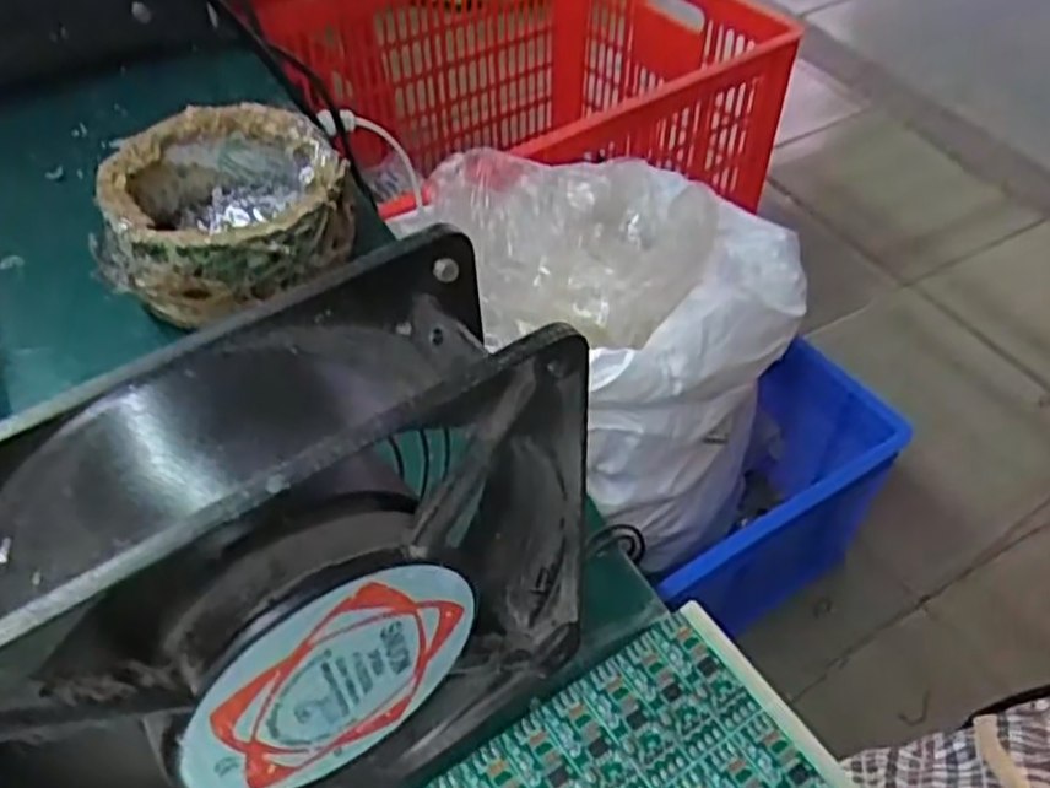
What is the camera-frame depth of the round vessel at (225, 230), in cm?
32.5
